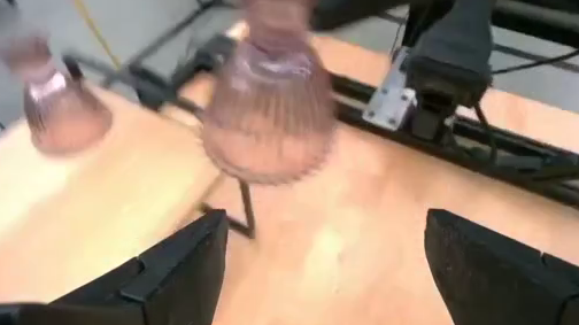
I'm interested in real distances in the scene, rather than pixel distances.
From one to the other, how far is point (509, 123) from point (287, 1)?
523mm

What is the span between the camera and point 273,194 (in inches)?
18.36

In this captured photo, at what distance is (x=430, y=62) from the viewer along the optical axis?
40.5 cm

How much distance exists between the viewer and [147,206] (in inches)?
11.19

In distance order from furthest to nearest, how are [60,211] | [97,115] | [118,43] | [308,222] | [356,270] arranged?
[118,43]
[308,222]
[356,270]
[97,115]
[60,211]

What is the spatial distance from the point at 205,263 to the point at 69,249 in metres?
0.23

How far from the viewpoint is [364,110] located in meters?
0.53

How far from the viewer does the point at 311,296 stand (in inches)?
15.23

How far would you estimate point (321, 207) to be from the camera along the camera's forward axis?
17.89 inches

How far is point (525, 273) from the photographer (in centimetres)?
6.6

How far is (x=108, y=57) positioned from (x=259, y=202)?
1.98m

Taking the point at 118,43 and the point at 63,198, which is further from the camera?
the point at 118,43

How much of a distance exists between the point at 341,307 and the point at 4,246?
0.970 ft

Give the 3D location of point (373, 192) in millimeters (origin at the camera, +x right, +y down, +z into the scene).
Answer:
(105, 37, 467)

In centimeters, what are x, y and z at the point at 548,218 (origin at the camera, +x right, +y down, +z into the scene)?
(30.8, 6.7, 44.0)

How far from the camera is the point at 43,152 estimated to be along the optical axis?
0.32 metres

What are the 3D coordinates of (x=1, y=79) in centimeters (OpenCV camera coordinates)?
(-153.1, -44.0, 194.7)

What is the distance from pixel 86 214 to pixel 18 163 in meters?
0.09

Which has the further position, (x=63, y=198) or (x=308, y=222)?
(x=308, y=222)

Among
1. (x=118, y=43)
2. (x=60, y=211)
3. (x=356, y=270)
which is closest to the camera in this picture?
(x=60, y=211)

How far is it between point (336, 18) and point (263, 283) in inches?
13.13

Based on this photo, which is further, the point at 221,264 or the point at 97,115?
the point at 97,115

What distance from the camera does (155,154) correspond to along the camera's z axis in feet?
1.03
